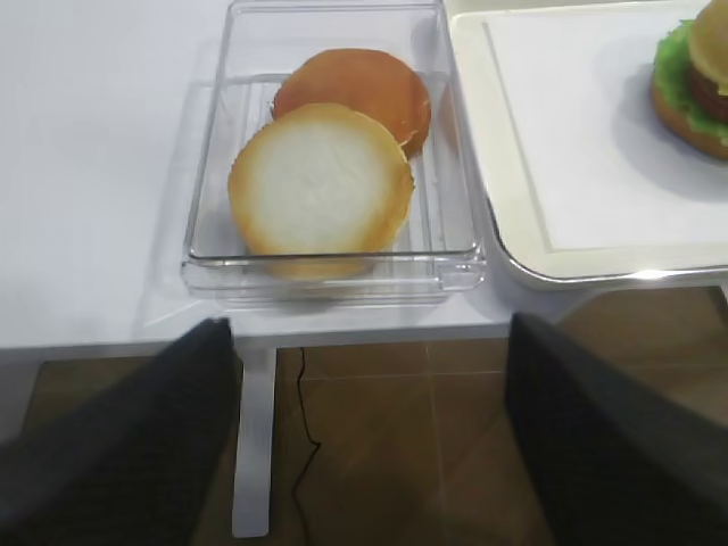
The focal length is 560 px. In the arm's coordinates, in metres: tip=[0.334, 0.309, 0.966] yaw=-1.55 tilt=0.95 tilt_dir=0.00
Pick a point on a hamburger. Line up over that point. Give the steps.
Hamburger: pixel (691, 61)
Where the gripper would land: (353, 492)
Gap right in the picture ≈ 0.201 m
Gap up in the picture ≈ 0.234 m
Picture right, in the arm's axes = (cos(yaw), sin(yaw)) = (cos(-1.55), sin(-1.55)) = (0.021, -1.000)
Picture up, in the arm's axes = (-sin(yaw), cos(yaw)) = (1.000, 0.021)
Move = gap right * picture right + gap up * picture up = 0.201 * (0.021, -1.000) + 0.234 * (1.000, 0.021) = (0.238, -0.196) m
Target = tip + move = (0.334, 0.309) + (0.238, -0.196) = (0.572, 0.113) m
Distance to move = sqrt(0.238^2 + (-0.196)^2) = 0.308 m
Lined up before moving (within 0.02 m)? 0.308 >= 0.02, so no
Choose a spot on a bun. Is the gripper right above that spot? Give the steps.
Bun: pixel (365, 80)
Where the gripper would land: (353, 492)
Gap right in the picture ≈ 0.006 m
Gap up in the picture ≈ 0.231 m
Picture right, in the arm's axes = (cos(yaw), sin(yaw)) = (cos(-1.55), sin(-1.55)) = (0.021, -1.000)
Picture up, in the arm's axes = (-sin(yaw), cos(yaw)) = (1.000, 0.021)
Move = gap right * picture right + gap up * picture up = 0.006 * (0.021, -1.000) + 0.231 * (1.000, 0.021) = (0.231, -0.001) m
Target = tip + move = (0.334, 0.309) + (0.231, -0.001) = (0.565, 0.308) m
Distance to move = sqrt(0.231^2 + (-0.001)^2) = 0.231 m
Lined up (within 0.02 m)? 0.231 >= 0.02, so no
